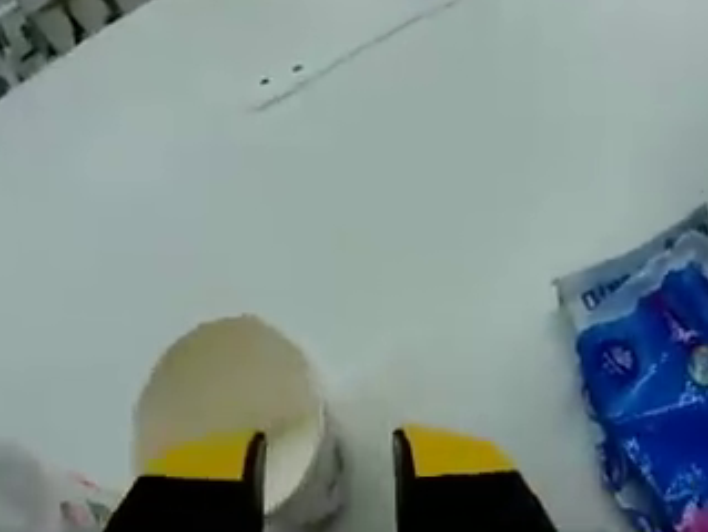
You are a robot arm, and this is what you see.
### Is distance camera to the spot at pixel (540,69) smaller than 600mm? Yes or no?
yes

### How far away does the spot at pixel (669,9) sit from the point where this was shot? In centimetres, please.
37.1cm

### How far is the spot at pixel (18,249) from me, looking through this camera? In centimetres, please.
35.4cm

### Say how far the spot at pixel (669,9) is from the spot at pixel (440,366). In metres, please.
0.468m

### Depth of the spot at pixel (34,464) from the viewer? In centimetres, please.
10.5cm

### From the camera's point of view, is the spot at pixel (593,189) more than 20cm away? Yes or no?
yes

